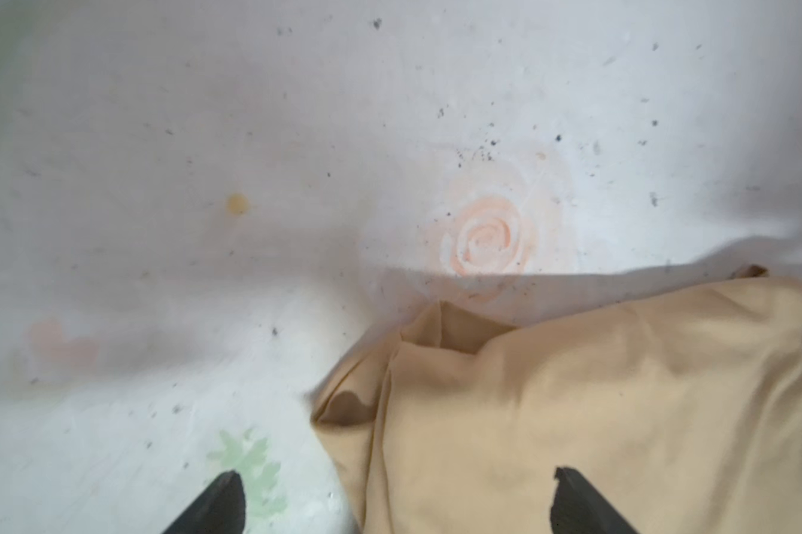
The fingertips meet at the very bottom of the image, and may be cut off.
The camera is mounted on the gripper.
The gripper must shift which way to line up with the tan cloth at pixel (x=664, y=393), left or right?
For the tan cloth at pixel (x=664, y=393), it's right.
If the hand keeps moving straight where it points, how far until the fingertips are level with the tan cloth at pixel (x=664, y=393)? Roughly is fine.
5 cm along the approach axis.
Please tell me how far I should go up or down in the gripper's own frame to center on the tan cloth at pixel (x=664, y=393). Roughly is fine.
The gripper should go 2 cm down.
